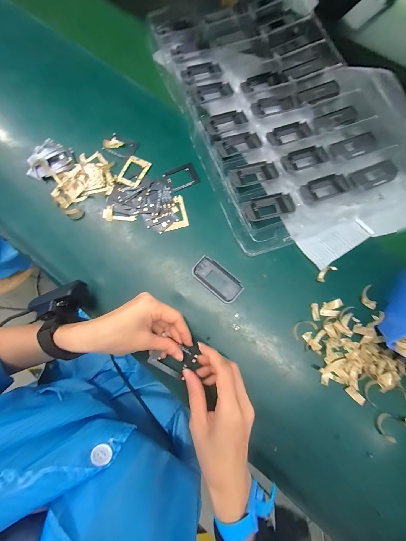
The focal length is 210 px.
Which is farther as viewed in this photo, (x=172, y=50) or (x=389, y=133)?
(x=172, y=50)

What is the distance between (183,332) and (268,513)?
0.204m

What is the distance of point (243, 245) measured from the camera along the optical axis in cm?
31.0

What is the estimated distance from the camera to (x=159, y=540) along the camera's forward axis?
20.5cm

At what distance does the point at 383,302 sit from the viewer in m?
0.301

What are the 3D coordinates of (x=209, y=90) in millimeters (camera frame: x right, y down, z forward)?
(11, -318, 376)

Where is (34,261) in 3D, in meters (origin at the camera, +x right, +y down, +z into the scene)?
(-0.261, -0.014, 0.329)

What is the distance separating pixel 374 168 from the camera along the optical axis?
0.337 m

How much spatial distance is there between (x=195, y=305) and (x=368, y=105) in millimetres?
451

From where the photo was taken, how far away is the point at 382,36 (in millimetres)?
456

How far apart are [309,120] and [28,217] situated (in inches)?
19.68

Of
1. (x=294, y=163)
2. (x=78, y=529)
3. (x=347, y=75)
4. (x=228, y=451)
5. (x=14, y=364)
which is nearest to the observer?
(x=78, y=529)

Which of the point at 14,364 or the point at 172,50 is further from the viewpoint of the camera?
the point at 172,50

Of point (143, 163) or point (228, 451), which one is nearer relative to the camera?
point (228, 451)

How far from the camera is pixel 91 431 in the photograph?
9.00 inches

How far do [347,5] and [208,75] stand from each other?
36.7 centimetres

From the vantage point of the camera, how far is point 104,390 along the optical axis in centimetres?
35.9

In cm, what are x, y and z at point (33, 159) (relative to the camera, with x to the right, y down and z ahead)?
(-28.6, -18.7, 35.9)

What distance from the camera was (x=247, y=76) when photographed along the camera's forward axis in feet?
1.270

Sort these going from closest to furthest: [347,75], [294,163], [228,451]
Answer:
[228,451], [294,163], [347,75]

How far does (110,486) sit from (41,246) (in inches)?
12.87

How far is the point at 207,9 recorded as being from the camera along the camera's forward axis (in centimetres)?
42.0

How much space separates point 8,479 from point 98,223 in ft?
0.974
